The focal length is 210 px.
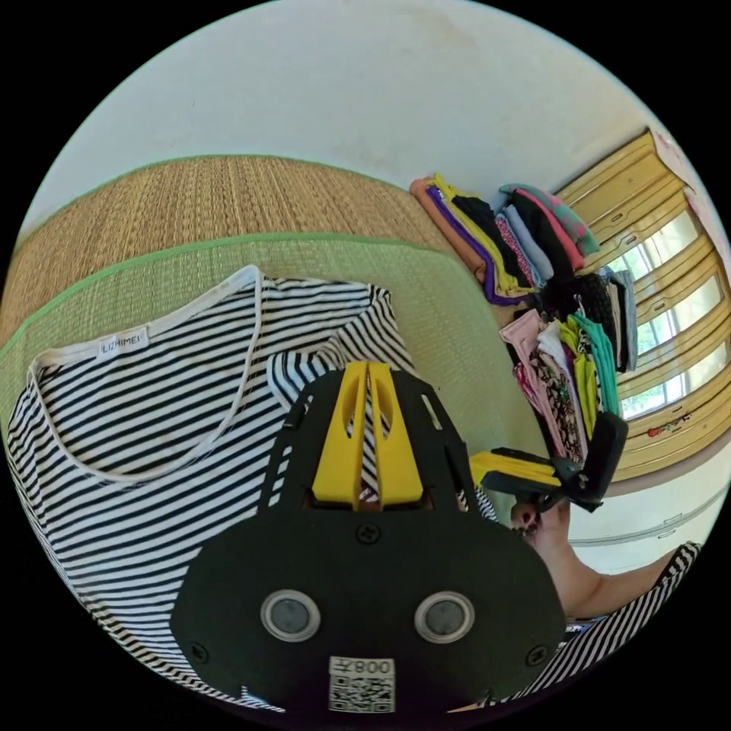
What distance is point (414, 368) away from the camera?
26.4 cm

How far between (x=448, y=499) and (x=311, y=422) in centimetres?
5.9

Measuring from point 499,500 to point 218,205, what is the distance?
0.62 m

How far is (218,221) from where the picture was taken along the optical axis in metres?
0.19

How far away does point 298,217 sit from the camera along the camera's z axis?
0.818 ft

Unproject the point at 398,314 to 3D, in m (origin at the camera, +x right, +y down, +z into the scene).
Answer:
(0.042, -0.078, 0.284)

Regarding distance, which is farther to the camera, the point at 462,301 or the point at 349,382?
the point at 462,301

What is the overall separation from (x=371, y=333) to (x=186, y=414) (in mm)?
200

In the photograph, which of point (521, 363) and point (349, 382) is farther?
point (521, 363)

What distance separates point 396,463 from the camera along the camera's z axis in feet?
0.23

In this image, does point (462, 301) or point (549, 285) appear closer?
point (462, 301)

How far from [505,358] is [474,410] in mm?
211

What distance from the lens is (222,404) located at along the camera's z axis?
146 mm

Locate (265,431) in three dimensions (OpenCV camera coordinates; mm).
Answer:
(-85, 49, 159)

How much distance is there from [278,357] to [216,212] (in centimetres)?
22.7

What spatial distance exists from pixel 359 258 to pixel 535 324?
0.56 metres

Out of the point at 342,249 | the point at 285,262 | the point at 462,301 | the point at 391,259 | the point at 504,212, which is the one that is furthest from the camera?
the point at 504,212

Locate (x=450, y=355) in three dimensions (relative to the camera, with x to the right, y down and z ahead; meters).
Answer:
(0.127, -0.024, 0.315)

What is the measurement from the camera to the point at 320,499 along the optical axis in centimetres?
6.1

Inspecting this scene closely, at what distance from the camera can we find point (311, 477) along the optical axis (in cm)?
6.5

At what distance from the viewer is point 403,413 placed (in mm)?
90

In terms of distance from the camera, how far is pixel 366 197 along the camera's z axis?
0.36 m

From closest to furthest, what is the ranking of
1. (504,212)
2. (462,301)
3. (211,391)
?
(211,391), (462,301), (504,212)
